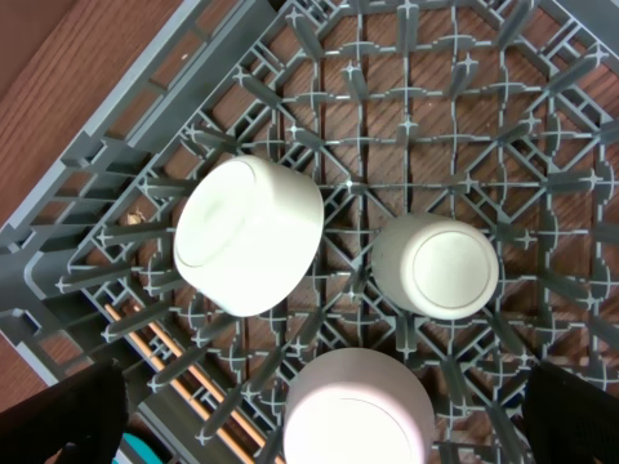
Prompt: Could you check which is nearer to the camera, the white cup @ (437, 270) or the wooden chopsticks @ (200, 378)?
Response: The white cup is closest.

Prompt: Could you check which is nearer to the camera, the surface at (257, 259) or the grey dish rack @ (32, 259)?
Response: The surface at (257, 259) is closest.

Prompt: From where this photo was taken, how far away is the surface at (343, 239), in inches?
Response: It's roughly 14.5 in from the lens.

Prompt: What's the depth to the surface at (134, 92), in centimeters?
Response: 29.8 cm.

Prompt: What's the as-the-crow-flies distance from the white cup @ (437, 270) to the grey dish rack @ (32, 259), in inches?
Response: My estimate is 13.3 in.

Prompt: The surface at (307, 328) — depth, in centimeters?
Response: It's roughly 36.4 cm from the lens.

